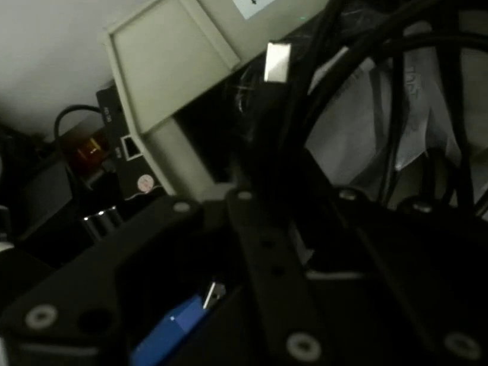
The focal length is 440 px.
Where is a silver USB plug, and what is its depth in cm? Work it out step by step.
Position in the image: (276, 62)
Endpoints: (275, 82), (279, 43)
Span in the image = sqrt((279 - 275)**2 + (82 - 43)**2) = 39 px
Actual span ~ 1.4 cm
Depth = focal length * actual span / span in the image = 440 * 1.4 / 39 = 15.8 cm
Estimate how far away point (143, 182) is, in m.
0.252
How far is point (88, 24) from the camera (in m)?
0.239
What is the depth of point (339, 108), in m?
0.313
